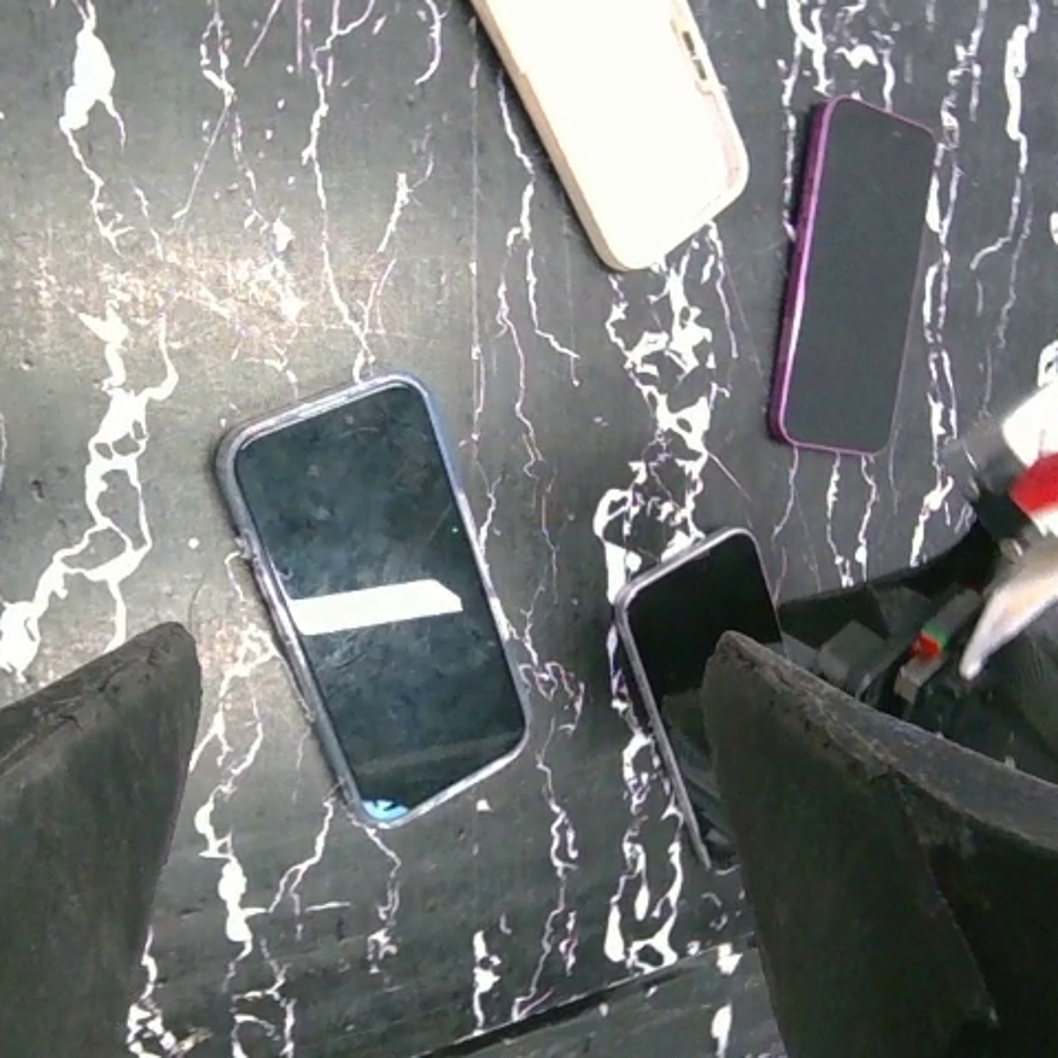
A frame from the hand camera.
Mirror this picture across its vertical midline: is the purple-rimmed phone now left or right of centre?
left
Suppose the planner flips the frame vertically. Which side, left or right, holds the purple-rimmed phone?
right
